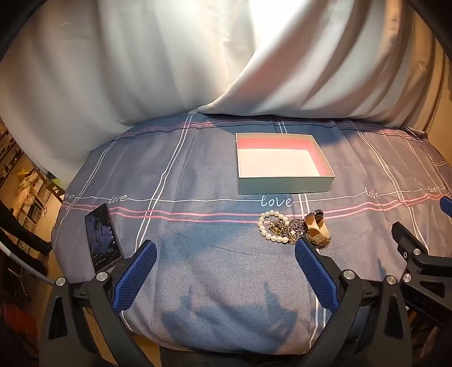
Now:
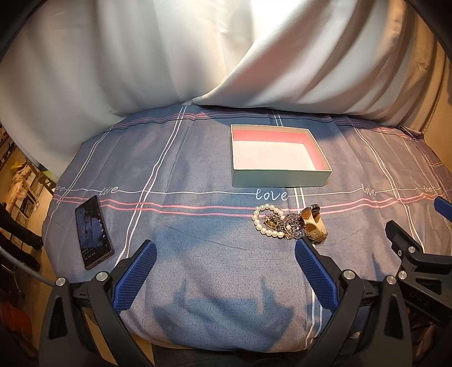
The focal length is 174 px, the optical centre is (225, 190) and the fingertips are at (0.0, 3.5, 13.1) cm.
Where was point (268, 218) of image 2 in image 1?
[272, 223]
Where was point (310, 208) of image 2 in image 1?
[314, 213]
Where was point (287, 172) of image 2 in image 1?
[291, 178]
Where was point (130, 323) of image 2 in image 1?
[138, 325]
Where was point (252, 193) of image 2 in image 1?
[257, 200]
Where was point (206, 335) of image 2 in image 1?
[212, 337]
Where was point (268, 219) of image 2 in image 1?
[273, 225]
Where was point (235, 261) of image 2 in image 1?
[241, 265]
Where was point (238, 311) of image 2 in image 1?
[244, 314]
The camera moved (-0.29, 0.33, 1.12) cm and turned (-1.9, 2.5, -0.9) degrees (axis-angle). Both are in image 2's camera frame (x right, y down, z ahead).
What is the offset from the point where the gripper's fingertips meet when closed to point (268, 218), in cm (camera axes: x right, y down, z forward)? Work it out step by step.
Match in image 1: (272, 223)
Lens distortion: small
Corrected for the turn = (272, 223) rotated by (1.9, -2.5, 0.9) degrees = (263, 217)
Parallax in x = 263 − 268 = -5 px, too small to triangulate
Depth ≈ 28.9 cm
Right of the camera ≈ 7.3 cm
Down from the camera ≈ 4.8 cm
From the fingertips = (right, down, depth) − fingertips = (7.3, 4.8, 28.9) − (0.0, 3.5, 13.1) = (7.3, 1.3, 15.8) cm
Would closing now pinch that exact spot? no
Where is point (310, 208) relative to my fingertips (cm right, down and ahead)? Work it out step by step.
Match in image 1: (314, 213)
Lens distortion: too large to triangulate
Depth ≈ 25.6 cm
Right of the camera ≈ 13.7 cm
Down from the camera ≈ 2.9 cm
From the fingertips = (right, down, depth) − fingertips = (13.7, 2.9, 25.6) − (0.0, 3.5, 13.1) = (13.7, -0.6, 12.5) cm
Would closing now pinch that exact spot? no
